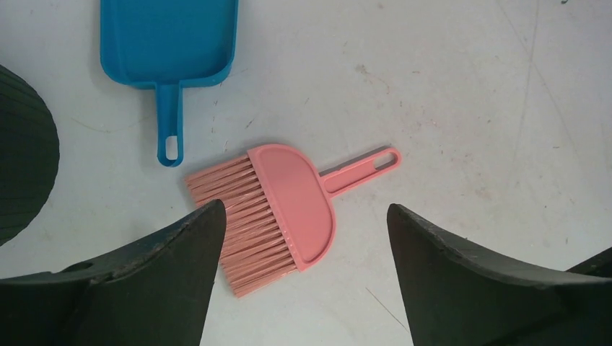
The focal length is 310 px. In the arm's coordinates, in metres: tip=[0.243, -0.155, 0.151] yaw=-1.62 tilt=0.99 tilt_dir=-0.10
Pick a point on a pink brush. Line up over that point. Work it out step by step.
Pink brush: pixel (270, 187)
Where the gripper would land: (295, 209)
Offset right in the picture ≈ -0.022 m
Offset up in the picture ≈ 0.020 m
Picture right, in the arm's axes = (cos(yaw), sin(yaw)) = (cos(-1.62), sin(-1.62)) = (-0.049, -0.999)
Picture up, in the arm's axes = (-sin(yaw), cos(yaw)) = (0.999, -0.049)
Move = offset right × picture right + offset up × picture up = -0.022 × (-0.049, -0.999) + 0.020 × (0.999, -0.049) = (0.021, 0.021) m
New position = tip + move = (0.243, -0.155) + (0.021, 0.021) = (0.264, -0.134) m
Length of the move = √(0.021² + 0.021²) = 0.030 m
Lined up to begin with (within 0.02 m)? 0.030 ≥ 0.02, so no
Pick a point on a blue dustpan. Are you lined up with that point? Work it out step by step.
Blue dustpan: pixel (167, 37)
Where the gripper would land: (295, 209)
Offset right in the picture ≈ -0.121 m
Offset up in the picture ≈ 0.164 m
Picture right, in the arm's axes = (cos(yaw), sin(yaw)) = (cos(-1.62), sin(-1.62)) = (-0.049, -0.999)
Picture up, in the arm's axes = (-sin(yaw), cos(yaw)) = (0.999, -0.049)
Move = offset right × picture right + offset up × picture up = -0.121 × (-0.049, -0.999) + 0.164 × (0.999, -0.049) = (0.170, 0.113) m
New position = tip + move = (0.243, -0.155) + (0.170, 0.113) = (0.413, -0.042) m
Length of the move = √(0.170² + 0.113²) = 0.204 m
Lined up (within 0.02 m)? 0.204 ≥ 0.02, so no
